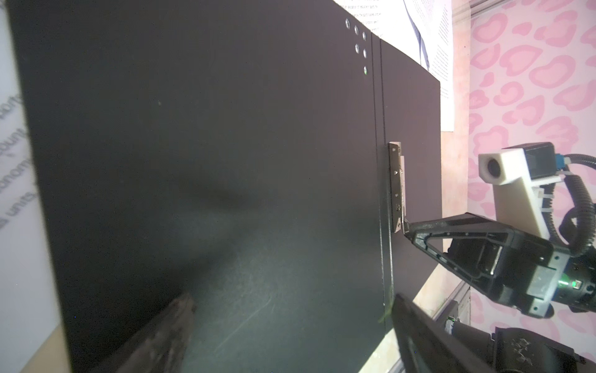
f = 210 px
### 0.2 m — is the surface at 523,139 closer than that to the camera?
No.

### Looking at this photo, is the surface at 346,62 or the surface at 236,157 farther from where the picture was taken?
The surface at 346,62.

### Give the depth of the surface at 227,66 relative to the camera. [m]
Roughly 0.110 m.

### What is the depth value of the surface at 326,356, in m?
Roughly 0.167 m.

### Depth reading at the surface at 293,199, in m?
Roughly 0.141 m.

